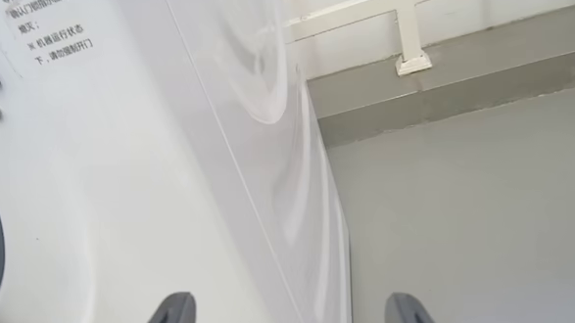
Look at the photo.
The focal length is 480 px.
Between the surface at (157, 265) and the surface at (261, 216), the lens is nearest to the surface at (157, 265).
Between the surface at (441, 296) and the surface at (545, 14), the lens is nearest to the surface at (441, 296).
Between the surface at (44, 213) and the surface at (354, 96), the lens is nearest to the surface at (44, 213).
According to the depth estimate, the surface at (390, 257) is 70.9 centimeters from the camera.
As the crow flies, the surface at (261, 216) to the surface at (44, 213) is 13.7 centimeters.
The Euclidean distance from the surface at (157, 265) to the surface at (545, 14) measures 109.2 centimeters.
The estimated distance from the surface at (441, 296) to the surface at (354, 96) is 52.4 centimeters.
